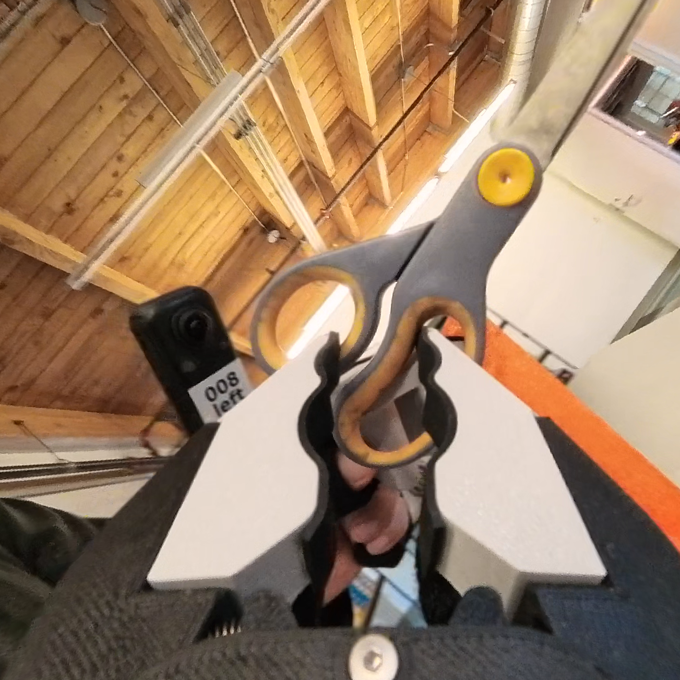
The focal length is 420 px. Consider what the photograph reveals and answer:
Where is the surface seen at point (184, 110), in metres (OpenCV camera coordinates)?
(-0.944, -1.405, 2.865)

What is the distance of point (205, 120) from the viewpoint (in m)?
1.83

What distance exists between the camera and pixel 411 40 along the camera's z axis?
4.19 meters

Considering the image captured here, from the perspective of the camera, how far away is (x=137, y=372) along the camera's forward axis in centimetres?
401.3

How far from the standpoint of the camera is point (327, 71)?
11.825 feet

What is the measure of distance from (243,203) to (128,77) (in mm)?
1346

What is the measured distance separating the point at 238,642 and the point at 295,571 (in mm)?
19

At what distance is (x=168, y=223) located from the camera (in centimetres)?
328.9

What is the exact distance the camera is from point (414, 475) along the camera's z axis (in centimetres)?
17.3

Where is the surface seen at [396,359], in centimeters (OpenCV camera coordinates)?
(2.0, 0.8, 13.9)

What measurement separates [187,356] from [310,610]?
0.16m

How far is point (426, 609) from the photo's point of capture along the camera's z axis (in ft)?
0.65

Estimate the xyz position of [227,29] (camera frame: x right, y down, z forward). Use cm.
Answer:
(-64.4, -183.0, 275.5)

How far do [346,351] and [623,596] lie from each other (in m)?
0.10

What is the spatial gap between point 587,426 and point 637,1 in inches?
4.35

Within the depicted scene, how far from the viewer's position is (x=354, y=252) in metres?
0.14

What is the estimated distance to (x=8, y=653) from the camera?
248mm
